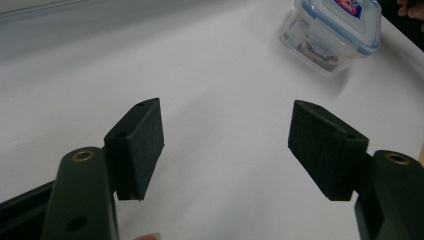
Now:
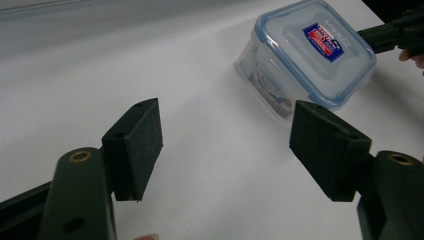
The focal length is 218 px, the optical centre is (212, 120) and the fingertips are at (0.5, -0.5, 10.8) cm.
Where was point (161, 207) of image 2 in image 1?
[163, 207]
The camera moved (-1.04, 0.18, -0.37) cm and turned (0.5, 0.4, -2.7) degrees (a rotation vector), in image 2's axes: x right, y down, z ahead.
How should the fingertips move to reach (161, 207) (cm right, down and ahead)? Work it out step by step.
In image 1: (163, 207)
Lens distortion: small
Corrected for the turn = (163, 207) rotated by (-0.5, -0.4, 2.7) degrees = (157, 207)
Parallax in x = 157 - 161 = -4 px, too small to triangulate
Estimated depth ≈ 13.0 cm
Right of the camera = (x - centre x) × depth / focal length = (161 - 212) × 13.0 / 218 = -3.0 cm
Down from the camera = (y - centre y) × depth / focal length = (207 - 120) × 13.0 / 218 = 5.2 cm
From the fingertips = (right, down, depth) - fingertips = (-3.0, 5.2, 13.0) - (0.5, -0.5, 10.8) = (-3.5, 5.7, 2.2) cm
Is that point where the fingertips would close? no
